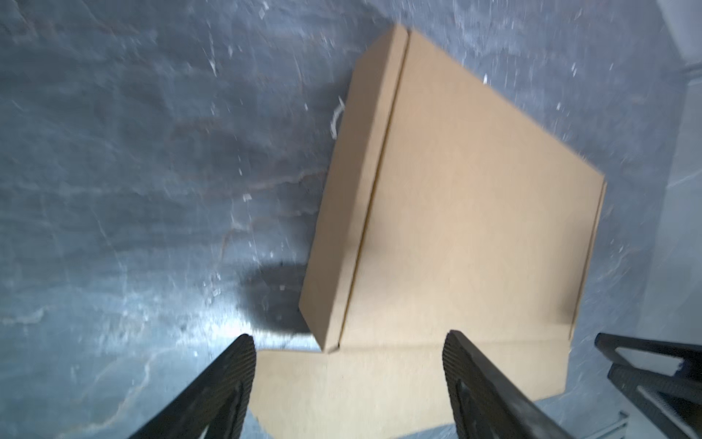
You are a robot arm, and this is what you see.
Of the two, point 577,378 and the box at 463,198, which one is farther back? point 577,378
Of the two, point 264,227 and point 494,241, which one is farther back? point 494,241
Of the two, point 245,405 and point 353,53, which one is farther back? point 353,53
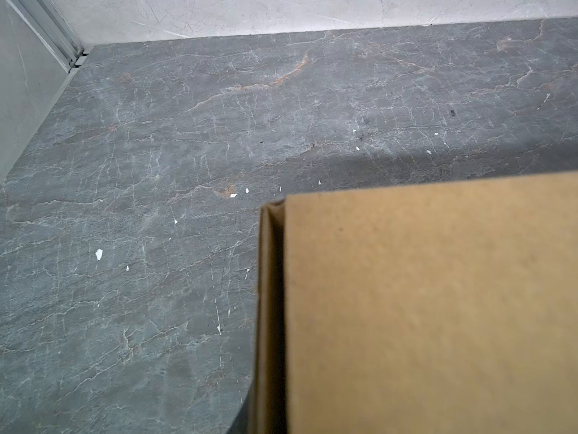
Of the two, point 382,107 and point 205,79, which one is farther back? point 205,79
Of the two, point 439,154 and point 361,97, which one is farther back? point 361,97
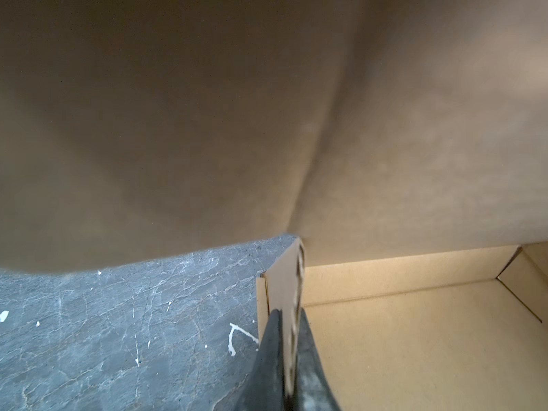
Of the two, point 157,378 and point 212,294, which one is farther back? point 212,294
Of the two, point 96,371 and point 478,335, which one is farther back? point 478,335
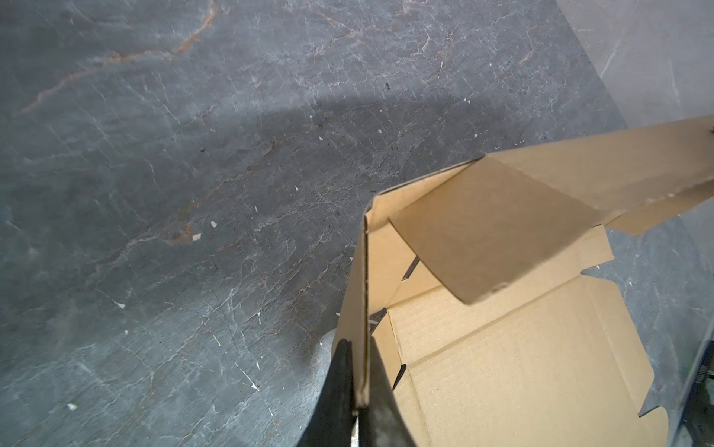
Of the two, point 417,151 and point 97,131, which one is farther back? point 417,151
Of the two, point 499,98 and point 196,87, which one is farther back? point 499,98
